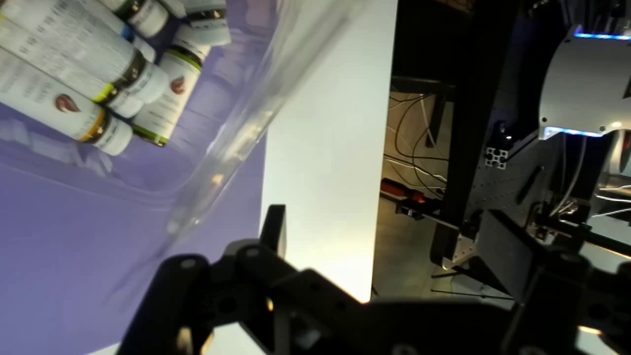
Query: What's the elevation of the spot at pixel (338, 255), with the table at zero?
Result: Approximately 0.0 cm
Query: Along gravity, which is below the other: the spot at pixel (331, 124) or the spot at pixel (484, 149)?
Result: The spot at pixel (331, 124)
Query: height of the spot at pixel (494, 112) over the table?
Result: Approximately 5.1 cm
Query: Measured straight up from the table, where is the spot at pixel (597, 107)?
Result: Approximately 15.3 cm
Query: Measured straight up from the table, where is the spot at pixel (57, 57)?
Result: Approximately 3.1 cm
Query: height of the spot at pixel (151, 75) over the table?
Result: Approximately 2.6 cm
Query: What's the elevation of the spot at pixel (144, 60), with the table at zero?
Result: Approximately 2.6 cm
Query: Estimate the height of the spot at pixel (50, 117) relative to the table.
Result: Approximately 1.9 cm
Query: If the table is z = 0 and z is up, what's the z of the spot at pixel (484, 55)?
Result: Approximately 2.4 cm
